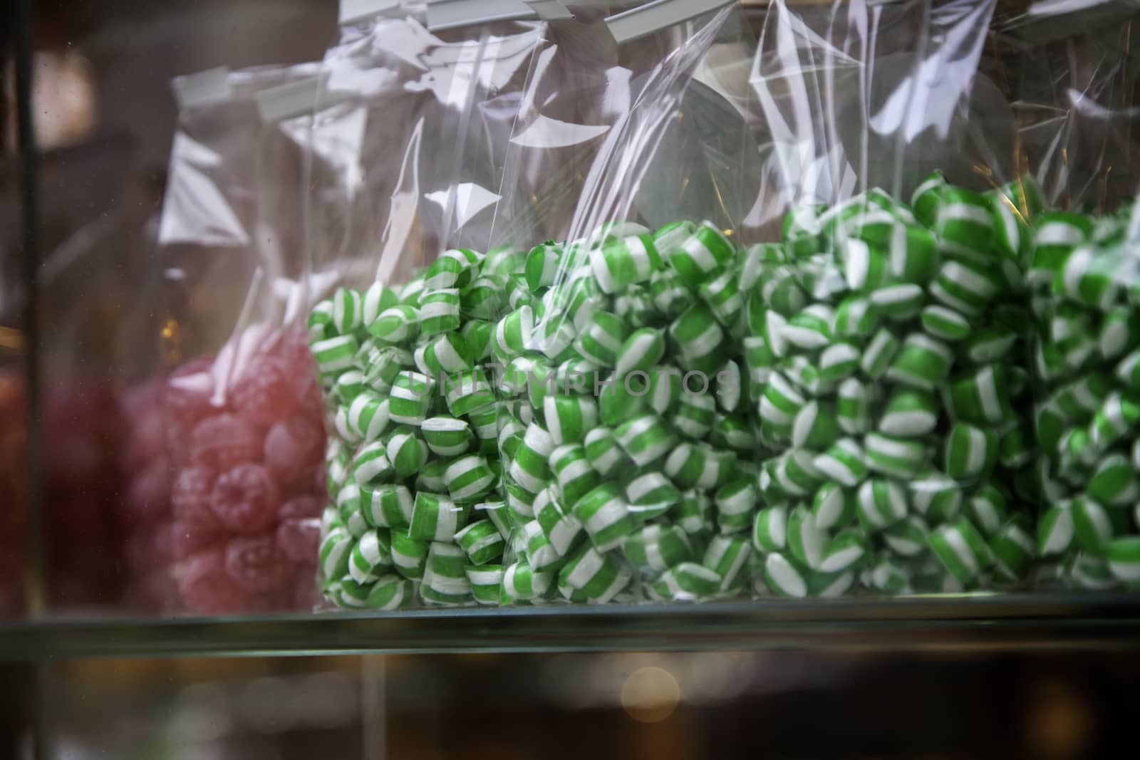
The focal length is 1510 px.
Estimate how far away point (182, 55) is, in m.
0.54
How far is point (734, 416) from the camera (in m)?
0.37
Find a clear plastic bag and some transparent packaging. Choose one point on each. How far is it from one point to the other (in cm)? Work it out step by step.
Clear plastic bag: at (408, 290), depth ~ 41.6 cm
Transparent packaging: at (228, 360), depth ~ 47.3 cm
Difference in the image plane ~ 6.5 cm
Depth difference = 47.3 - 41.6 = 5.7 cm
Straight-line distance = sqrt(difference in the image plane**2 + depth difference**2) = sqrt(6.5**2 + 5.7**2) = 8.6 cm
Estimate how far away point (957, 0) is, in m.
0.39
